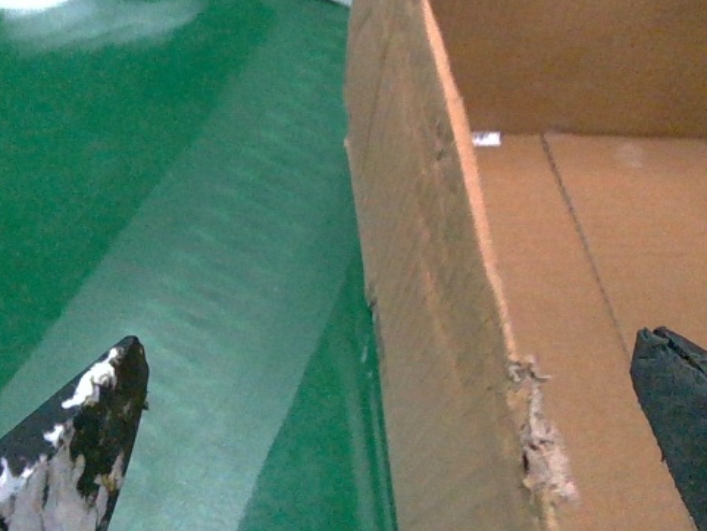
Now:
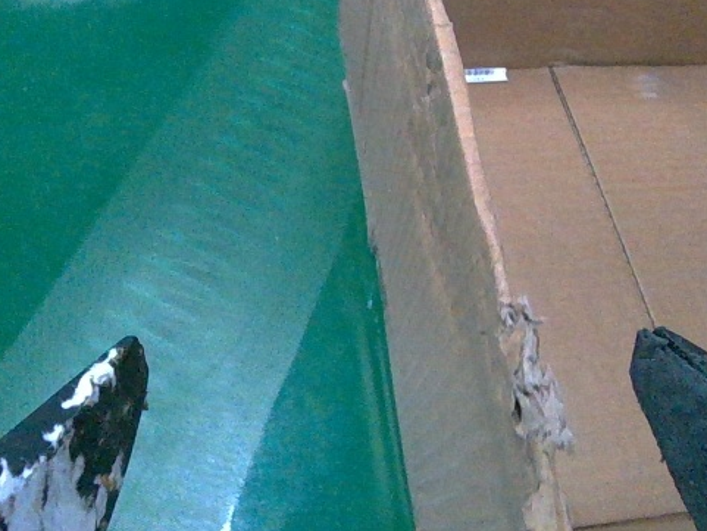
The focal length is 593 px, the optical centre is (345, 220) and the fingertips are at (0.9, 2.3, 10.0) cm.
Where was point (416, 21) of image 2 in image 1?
[428, 93]
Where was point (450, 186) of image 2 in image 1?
[459, 248]
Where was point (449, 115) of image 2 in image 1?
[459, 182]
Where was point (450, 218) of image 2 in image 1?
[457, 278]
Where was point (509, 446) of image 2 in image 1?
[515, 498]
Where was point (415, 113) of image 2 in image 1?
[423, 178]
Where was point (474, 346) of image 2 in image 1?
[479, 401]
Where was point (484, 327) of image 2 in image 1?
[491, 383]
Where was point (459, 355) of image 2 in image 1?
[463, 409]
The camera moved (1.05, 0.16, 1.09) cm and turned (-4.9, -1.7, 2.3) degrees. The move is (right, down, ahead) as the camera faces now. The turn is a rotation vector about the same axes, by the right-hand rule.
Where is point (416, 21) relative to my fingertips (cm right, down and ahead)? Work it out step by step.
In image 1: (428, 93)
Lens distortion: small
Corrected for the turn = (428, 93) rotated by (4.9, 1.7, -2.3) degrees = (442, 34)
Parallax in x = 442 - 416 = 26 px
Pixels from centre = 442 - 345 = 97 px
Depth = (focal length * move right - pixels from centre * move ahead) / parallax = (593 * 1.05 - 97 * 1.09) / 26 = (622.65 - 105.73) / 26 = 516.92 / 26 = 19.9 cm
Right of the camera = (x - centre x) * depth / focal length = (416 - 345) * 19.9 / 593 = 2.4 cm
Down from the camera = (y - centre y) * depth / focal length = (21 - 220) * 19.9 / 593 = -6.7 cm
Offset = (right, down, depth) - fingertips = (2.4, -6.7, 19.9) - (0.9, 2.3, 10.0) = (1.5, -9.0, 9.9) cm
Between the fingers? no
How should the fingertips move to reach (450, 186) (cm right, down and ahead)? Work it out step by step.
In image 1: (459, 248)
Lens distortion: small
Corrected for the turn = (459, 248) rotated by (4.9, 1.7, -2.3) degrees = (477, 192)
Parallax in x = 477 - 450 = 27 px
Pixels from centre = 477 - 345 = 132 px
Depth = (focal length * move right - pixels from centre * move ahead) / parallax = (593 * 1.05 - 132 * 1.09) / 27 = (622.65 - 143.88) / 27 = 478.77 / 27 = 17.7 cm
Right of the camera = (x - centre x) * depth / focal length = (450 - 345) * 17.7 / 593 = 3.1 cm
Down from the camera = (y - centre y) * depth / focal length = (186 - 220) * 17.7 / 593 = -1.0 cm
Offset = (right, down, depth) - fingertips = (3.1, -1.0, 17.7) - (0.9, 2.3, 10.0) = (2.2, -3.3, 7.7) cm
Between the fingers? no
